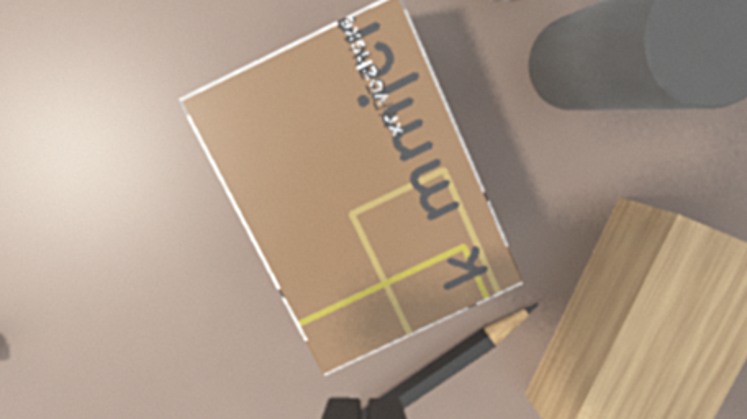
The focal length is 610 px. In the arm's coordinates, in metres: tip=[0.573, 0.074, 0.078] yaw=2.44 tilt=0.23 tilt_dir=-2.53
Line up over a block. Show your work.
Block: at (654, 339)
Going straight down, the gripper lands at: (349, 285)
Gap right in the picture ≈ 0.104 m
Gap up in the picture ≈ -0.025 m
Picture right, in the arm's axes = (cos(yaw), sin(yaw)) = (cos(2.44), sin(2.44)) = (-0.764, 0.645)
Picture up, in the arm's axes = (-sin(yaw), cos(yaw)) = (-0.645, -0.764)
Move = gap right × picture right + gap up × picture up = 0.104 × (-0.764, 0.645) + (-0.025) × (-0.645, -0.764) = (-0.063, 0.086) m
Goal = tip + move = (0.573, 0.074) + (-0.063, 0.086) = (0.510, 0.160) m
Length of the move = √((-0.063)² + 0.086²) = 0.107 m
Already lined up (within 0.02 m)? 0.107 ≥ 0.02, so no
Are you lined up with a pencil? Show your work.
Pencil: at (451, 362)
Going straight down, the gripper lands at: (349, 285)
Gap right in the picture ≈ 0.042 m
Gap up in the picture ≈ -0.046 m
Picture right, in the arm's axes = (cos(yaw), sin(yaw)) = (cos(2.44), sin(2.44)) = (-0.764, 0.645)
Picture up, in the arm's axes = (-sin(yaw), cos(yaw)) = (-0.645, -0.764)
Move = gap right × picture right + gap up × picture up = 0.042 × (-0.764, 0.645) + (-0.046) × (-0.645, -0.764) = (-0.002, 0.062) m
Goal = tip + move = (0.573, 0.074) + (-0.002, 0.062) = (0.571, 0.136) m
Length of the move = √((-0.002)² + 0.062²) = 0.062 m
Lined up (within 0.02 m)? 0.062 ≥ 0.02, so no
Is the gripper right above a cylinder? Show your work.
Cylinder: at (667, 43)
Going straight down, the gripper lands at: (349, 285)
Gap right in the picture ≈ 0.073 m
Gap up in the picture ≈ 0.066 m
Picture right, in the arm's axes = (cos(yaw), sin(yaw)) = (cos(2.44), sin(2.44)) = (-0.764, 0.645)
Picture up, in the arm's axes = (-sin(yaw), cos(yaw)) = (-0.645, -0.764)
Move = gap right × picture right + gap up × picture up = 0.073 × (-0.764, 0.645) + 0.066 × (-0.645, -0.764) = (-0.098, -0.003) m
Goal = tip + move = (0.573, 0.074) + (-0.098, -0.003) = (0.475, 0.071) m
Length of the move = √((-0.098)² + (-0.003)²) = 0.098 m
Lined up (within 0.02 m)? 0.098 ≥ 0.02, so no
